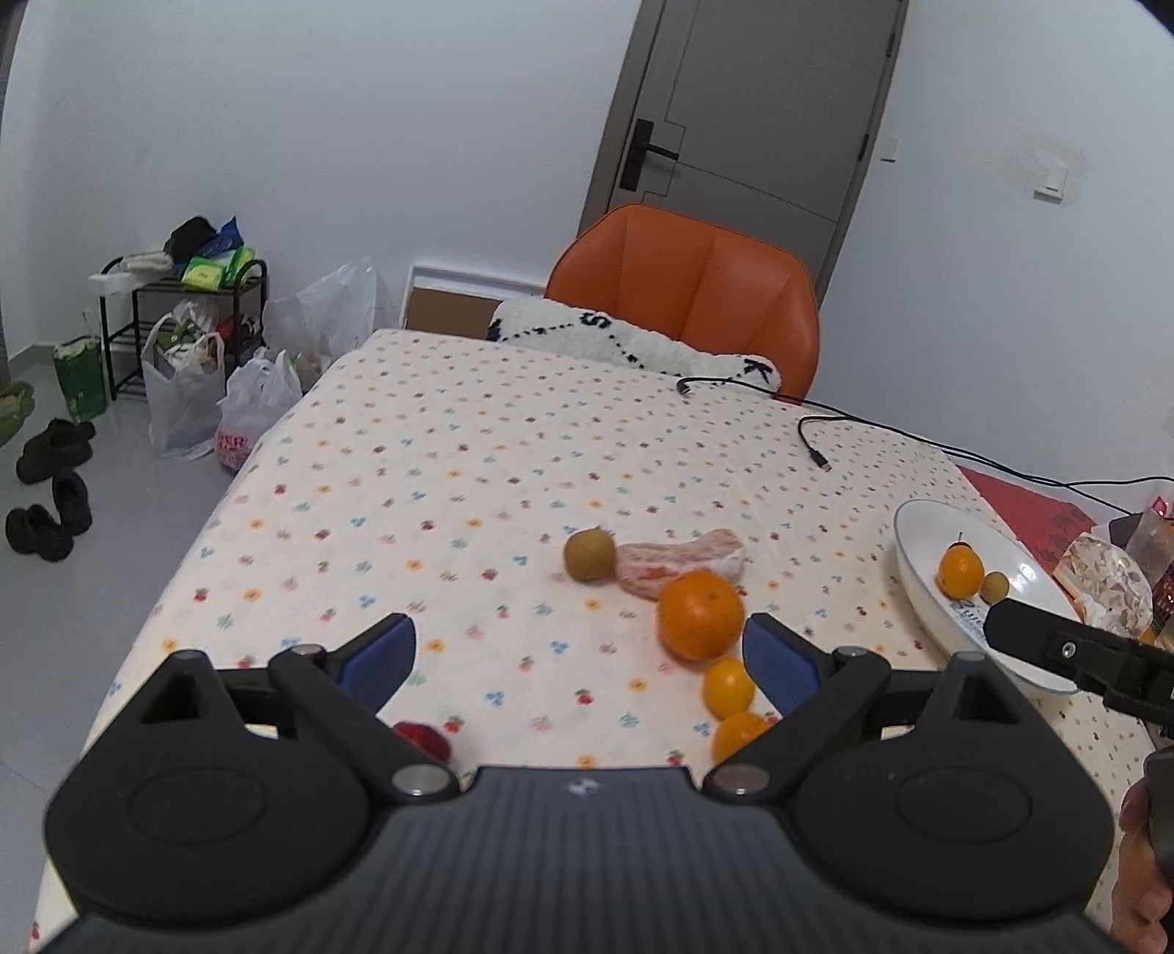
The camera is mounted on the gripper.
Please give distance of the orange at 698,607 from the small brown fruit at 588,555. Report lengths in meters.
About 0.061 m apart.
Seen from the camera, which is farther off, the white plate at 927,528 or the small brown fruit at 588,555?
The white plate is further.
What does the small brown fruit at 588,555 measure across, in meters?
roughly 0.025 m
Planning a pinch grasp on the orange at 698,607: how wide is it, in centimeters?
I'd say 3.9 cm.
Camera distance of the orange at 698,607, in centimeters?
It's roughly 23.0 cm from the lens.
